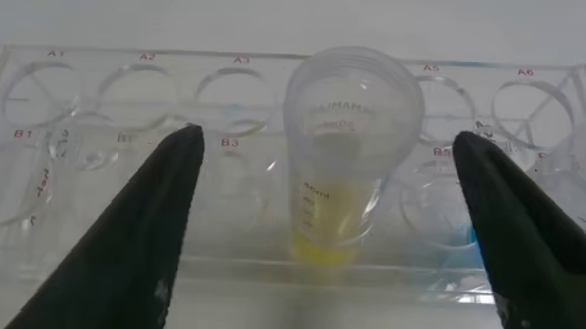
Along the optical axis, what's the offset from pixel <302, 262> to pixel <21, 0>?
How much farther pixel <21, 0> is than pixel <302, 262> from the camera: 7.8 cm.
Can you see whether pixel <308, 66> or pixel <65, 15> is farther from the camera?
Of pixel <308, 66> and pixel <65, 15>, the camera is farther from pixel <65, 15>.
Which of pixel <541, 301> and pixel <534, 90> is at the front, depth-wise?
For pixel <541, 301> versus pixel <534, 90>, closer to the camera is pixel <541, 301>.
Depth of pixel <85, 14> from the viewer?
From where the picture was taken, pixel <85, 14> is about 26.0 cm away.
